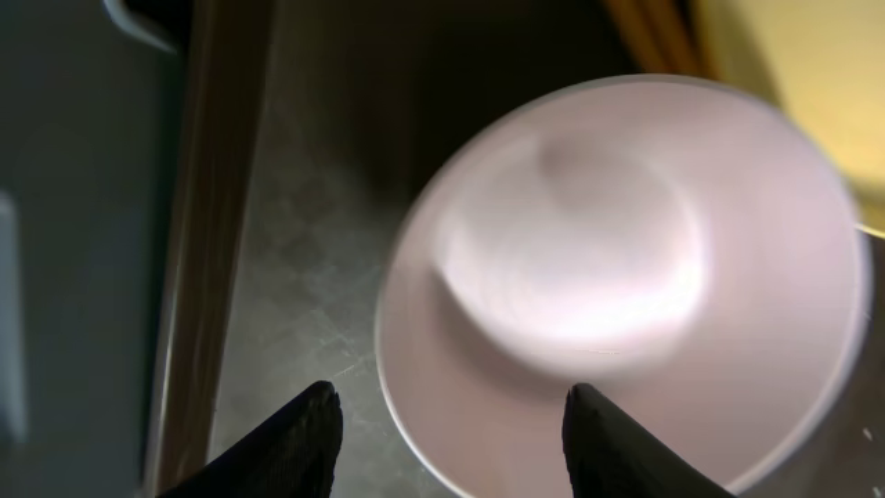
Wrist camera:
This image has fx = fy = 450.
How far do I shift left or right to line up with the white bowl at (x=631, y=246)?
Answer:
Looks like 2.2 inches right.
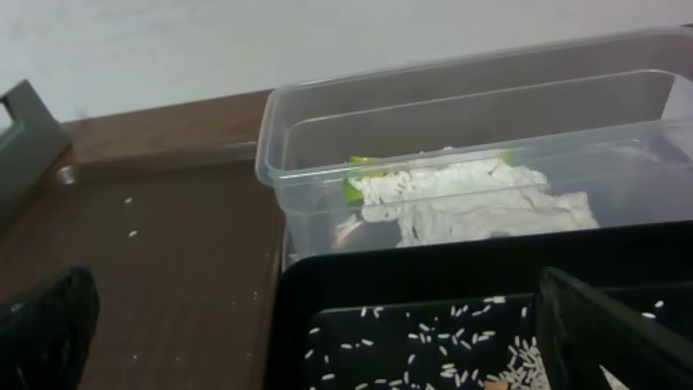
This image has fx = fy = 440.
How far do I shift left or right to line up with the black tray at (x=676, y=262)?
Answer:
Looks like 8.6 inches right.
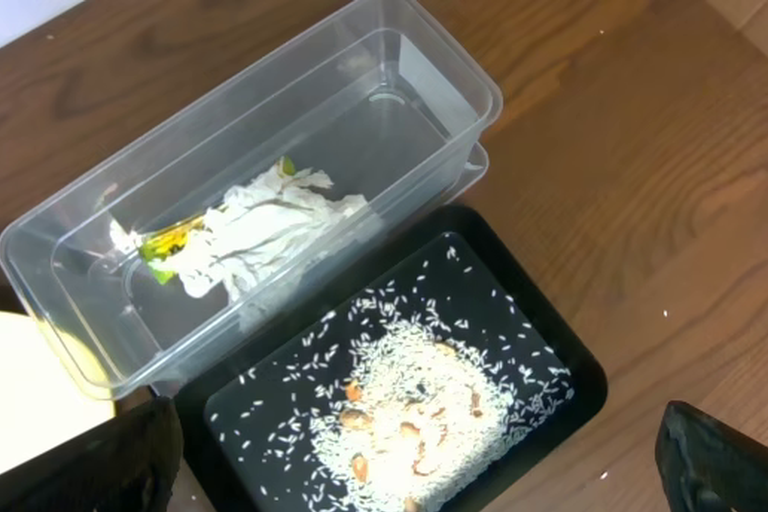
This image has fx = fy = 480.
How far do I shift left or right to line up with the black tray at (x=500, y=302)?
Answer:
Looks like 2.8 inches right.
